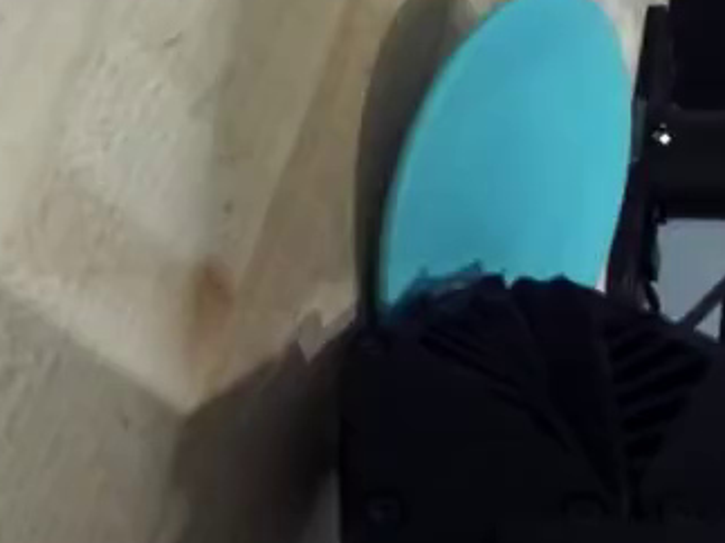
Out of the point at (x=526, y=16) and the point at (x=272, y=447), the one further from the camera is the point at (x=526, y=16).
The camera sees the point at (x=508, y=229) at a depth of 20 cm.
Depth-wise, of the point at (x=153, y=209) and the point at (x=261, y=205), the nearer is the point at (x=153, y=209).
